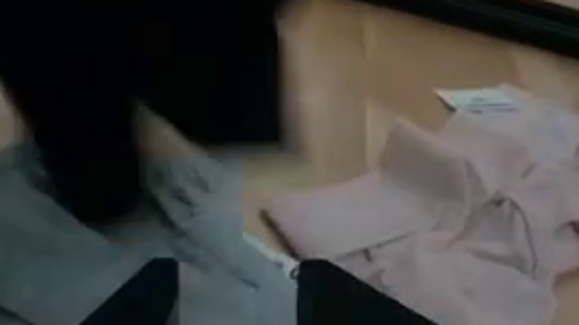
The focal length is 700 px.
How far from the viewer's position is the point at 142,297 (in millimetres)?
88

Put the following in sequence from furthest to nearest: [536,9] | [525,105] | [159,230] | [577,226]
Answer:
[536,9] → [525,105] → [577,226] → [159,230]

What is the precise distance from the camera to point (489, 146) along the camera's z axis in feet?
1.572

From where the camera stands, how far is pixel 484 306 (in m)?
0.362

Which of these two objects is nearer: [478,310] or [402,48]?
[478,310]

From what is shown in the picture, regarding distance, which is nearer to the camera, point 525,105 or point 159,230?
point 159,230

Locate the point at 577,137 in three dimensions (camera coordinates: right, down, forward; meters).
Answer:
(0.199, -0.017, 0.529)

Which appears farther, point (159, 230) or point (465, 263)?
point (465, 263)

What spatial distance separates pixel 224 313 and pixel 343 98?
0.793 ft

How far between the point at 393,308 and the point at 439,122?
16.80 inches

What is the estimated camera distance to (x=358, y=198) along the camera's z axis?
405 mm

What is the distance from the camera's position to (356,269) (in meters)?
0.357

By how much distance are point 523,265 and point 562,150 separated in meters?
0.141

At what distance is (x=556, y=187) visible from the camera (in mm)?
463

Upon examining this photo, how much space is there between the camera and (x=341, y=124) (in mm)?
467

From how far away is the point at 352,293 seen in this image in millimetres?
94

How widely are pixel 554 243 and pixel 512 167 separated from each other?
2.58 inches

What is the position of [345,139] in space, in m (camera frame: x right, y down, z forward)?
(0.034, -0.014, 0.454)

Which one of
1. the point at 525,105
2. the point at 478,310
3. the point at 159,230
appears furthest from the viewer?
the point at 525,105

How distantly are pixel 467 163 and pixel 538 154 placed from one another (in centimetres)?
10.0

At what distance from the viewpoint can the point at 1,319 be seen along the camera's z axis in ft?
0.843

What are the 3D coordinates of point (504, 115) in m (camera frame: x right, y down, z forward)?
(0.149, -0.033, 0.526)

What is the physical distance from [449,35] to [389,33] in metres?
0.061
